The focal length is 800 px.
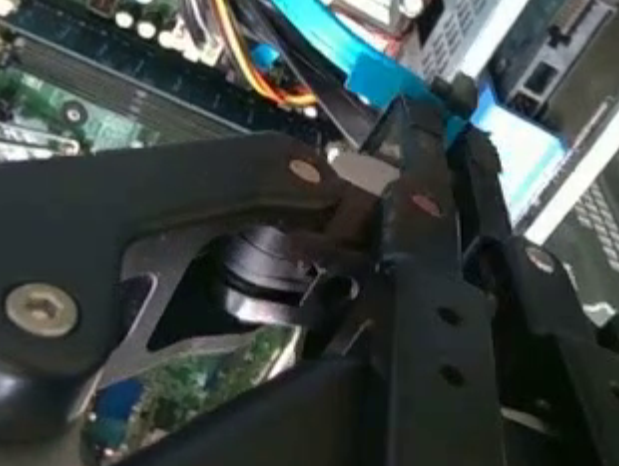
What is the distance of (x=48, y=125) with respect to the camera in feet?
1.164

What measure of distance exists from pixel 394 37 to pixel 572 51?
0.302 feet

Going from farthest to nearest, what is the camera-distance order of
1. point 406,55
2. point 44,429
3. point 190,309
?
1. point 406,55
2. point 190,309
3. point 44,429

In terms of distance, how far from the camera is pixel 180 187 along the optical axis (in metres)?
0.097

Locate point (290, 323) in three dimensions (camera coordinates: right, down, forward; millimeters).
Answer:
(-2, 12, 108)

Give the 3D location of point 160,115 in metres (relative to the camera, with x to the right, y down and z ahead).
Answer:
(-0.061, -0.049, 0.335)

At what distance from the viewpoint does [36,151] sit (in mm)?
350

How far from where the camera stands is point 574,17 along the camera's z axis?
0.574 feet

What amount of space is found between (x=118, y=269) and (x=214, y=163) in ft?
0.088

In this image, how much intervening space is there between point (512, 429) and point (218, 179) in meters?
0.047

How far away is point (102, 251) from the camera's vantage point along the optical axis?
8.3 cm

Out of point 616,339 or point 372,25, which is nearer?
point 616,339

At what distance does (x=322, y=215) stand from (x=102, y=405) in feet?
1.158

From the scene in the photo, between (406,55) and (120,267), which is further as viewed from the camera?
(406,55)

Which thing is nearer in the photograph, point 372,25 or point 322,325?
point 322,325

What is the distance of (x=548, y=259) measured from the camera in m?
0.125

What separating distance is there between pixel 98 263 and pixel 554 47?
0.133 meters

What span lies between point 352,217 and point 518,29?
10.0 centimetres

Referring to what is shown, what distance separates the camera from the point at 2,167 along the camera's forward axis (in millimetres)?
87

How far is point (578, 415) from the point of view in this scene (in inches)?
3.41

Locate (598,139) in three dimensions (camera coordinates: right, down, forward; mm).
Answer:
(71, -23, 190)

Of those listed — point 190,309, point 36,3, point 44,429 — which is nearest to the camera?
point 44,429

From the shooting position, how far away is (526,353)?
0.343 feet
